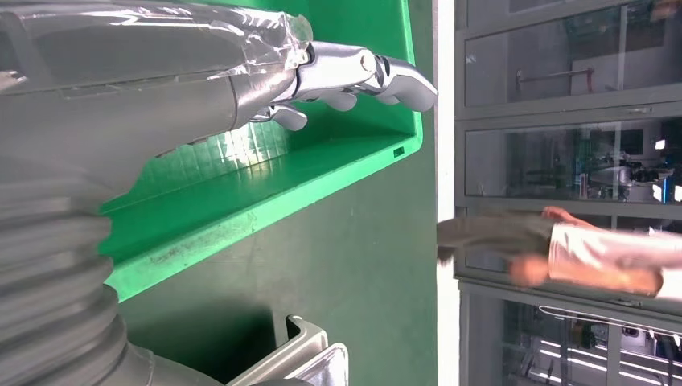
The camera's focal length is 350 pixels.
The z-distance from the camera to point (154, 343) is 29 cm.
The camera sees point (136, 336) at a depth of 28 cm.
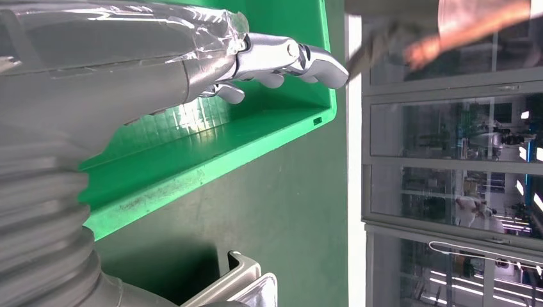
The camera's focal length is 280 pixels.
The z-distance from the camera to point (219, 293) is 29 cm.
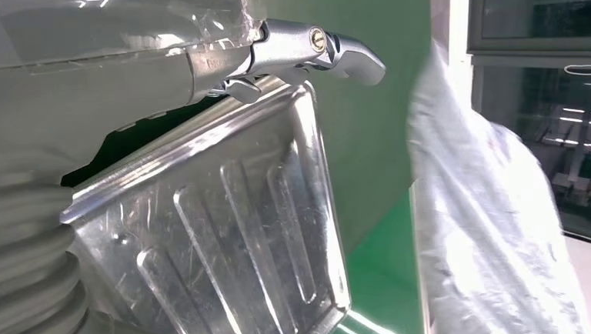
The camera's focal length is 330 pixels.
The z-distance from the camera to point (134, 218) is 24 cm.
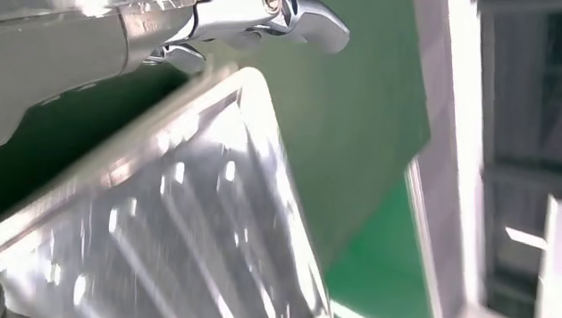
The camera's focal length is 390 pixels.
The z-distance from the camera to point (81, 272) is 25 cm.
